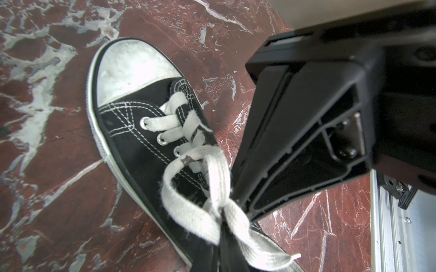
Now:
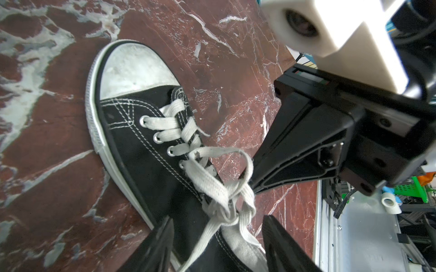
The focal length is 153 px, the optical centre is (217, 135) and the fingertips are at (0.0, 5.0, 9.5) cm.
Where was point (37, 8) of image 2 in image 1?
[40, 29]
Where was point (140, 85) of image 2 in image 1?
[135, 85]
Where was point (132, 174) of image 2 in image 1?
[138, 181]
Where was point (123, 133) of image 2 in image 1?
[124, 138]
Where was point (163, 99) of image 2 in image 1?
[163, 95]
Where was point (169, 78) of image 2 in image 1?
[167, 71]
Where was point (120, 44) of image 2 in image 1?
[111, 43]
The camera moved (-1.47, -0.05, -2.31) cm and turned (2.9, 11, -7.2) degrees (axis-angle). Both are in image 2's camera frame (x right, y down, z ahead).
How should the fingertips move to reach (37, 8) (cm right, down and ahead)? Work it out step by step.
In image 1: (40, 29)
Lens distortion: small
With the camera's turn undone = (40, 29) rotated by (-2.9, -11, 7.2) degrees = (-18, -16)
Shift in x = -18 - 37 = -55 px
Pixels from centre = -18 - 217 = -235 px
Depth = (focal length * move right - pixels from centre * move ahead) / shift = (153 * (-1.47) - (-235) * (-2.31)) / (-55) = (-224.91 - 542.85) / (-55) = -767.76 / (-55) = 14.0 cm
Right of the camera ~ -16.5 cm
Down from the camera ~ -10.9 cm
From the fingertips = (right, down, depth) - fingertips = (-16.5, -10.9, 14.0) - (0.0, 5.0, 9.5) = (-16.5, -15.9, 4.5) cm
Between the fingers? no
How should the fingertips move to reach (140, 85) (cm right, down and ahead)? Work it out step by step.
In image 1: (135, 85)
Lens distortion: small
With the camera's turn undone = (135, 85) rotated by (-2.9, -11, 7.2) degrees = (102, 75)
Shift in x = 102 - 140 = -38 px
Pixels from centre = 102 - 217 = -115 px
Depth = (focal length * move right - pixels from centre * move ahead) / shift = (153 * (-1.47) - (-115) * (-2.31)) / (-38) = (-224.91 - 265.65) / (-38) = -490.56 / (-38) = 12.9 cm
Right of the camera ~ -6.5 cm
Down from the camera ~ -3.9 cm
From the fingertips = (right, down, depth) - fingertips = (-6.5, -3.9, 12.9) - (0.0, 5.0, 9.5) = (-6.5, -8.9, 3.4) cm
Between the fingers? no
